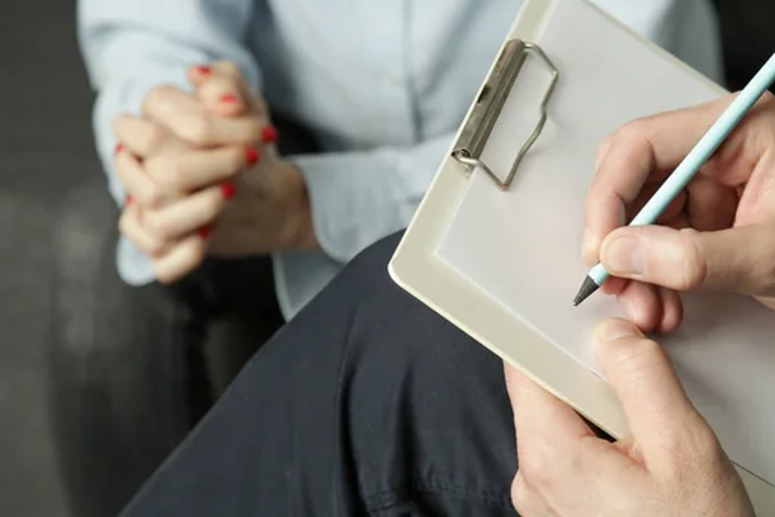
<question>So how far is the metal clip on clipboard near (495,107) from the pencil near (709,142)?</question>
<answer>They're about 109 millimeters apart.</answer>
